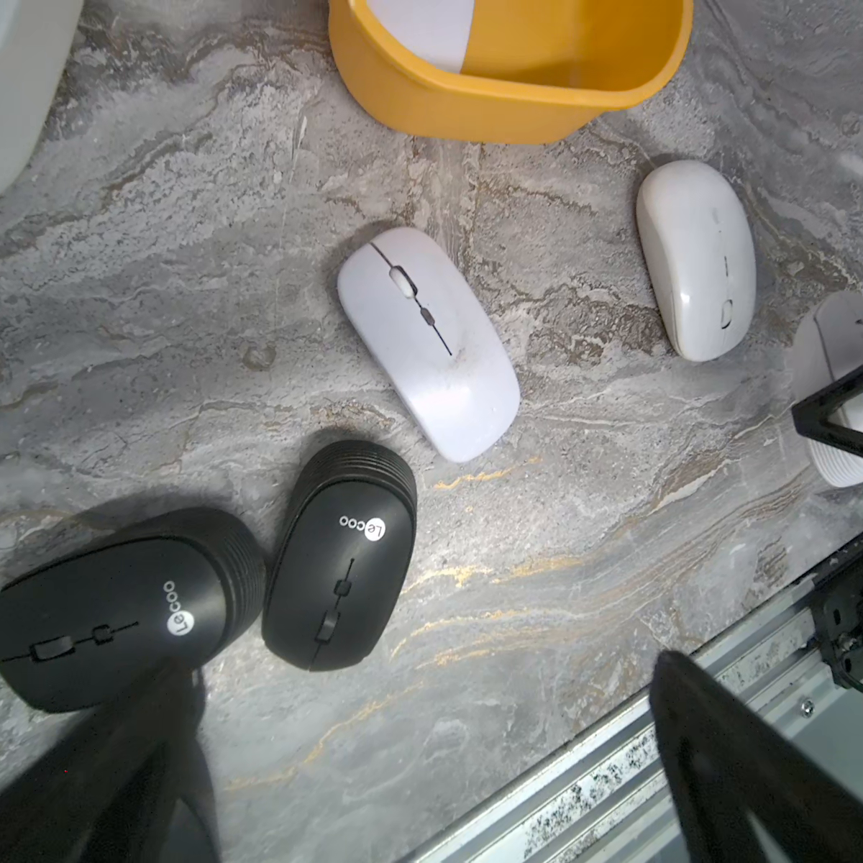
Input: How far is the white mouse at pixel 414,310 beyond where the jaws currently end, along the gripper axis?
[1] 343 millimeters
[2] 514 millimeters
[3] 153 millimeters
[4] 229 millimeters
Output: [3] 153 millimeters
Input: Determine if the end effector, advanced 100 millimeters along its pointing direction, would still be short of the yellow storage box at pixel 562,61.
[1] No
[2] Yes
Output: [2] Yes
Input: fingertips to the black mouse at pixel 342,562, forward component along the gripper's pointing direction only?
[1] 93 millimeters
[2] 452 millimeters
[3] 994 millimeters
[4] 206 millimeters
Output: [1] 93 millimeters
Input: Is the arm lined up on the white mouse at pixel 414,310, give or take 18 millimeters?
[1] No
[2] Yes
Output: [1] No
Input: In tool terms, how much left/right and up/down until the tool tip points at the yellow storage box?
[1] right: 75 millimeters, up: 130 millimeters
[2] left: 75 millimeters, down: 130 millimeters
[3] right: 75 millimeters, down: 130 millimeters
[4] left: 75 millimeters, up: 130 millimeters
Output: [1] right: 75 millimeters, up: 130 millimeters
